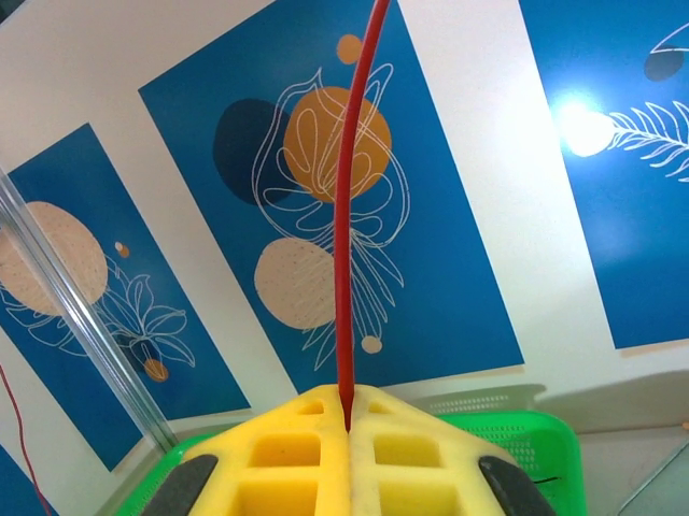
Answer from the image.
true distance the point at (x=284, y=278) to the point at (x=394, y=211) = 8.9 in
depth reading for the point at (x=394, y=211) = 24.2 in
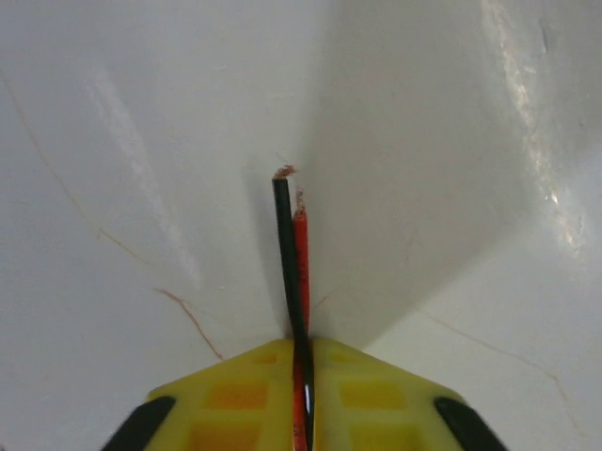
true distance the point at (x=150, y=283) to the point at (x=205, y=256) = 0.6 in
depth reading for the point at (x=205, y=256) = 3.5 in
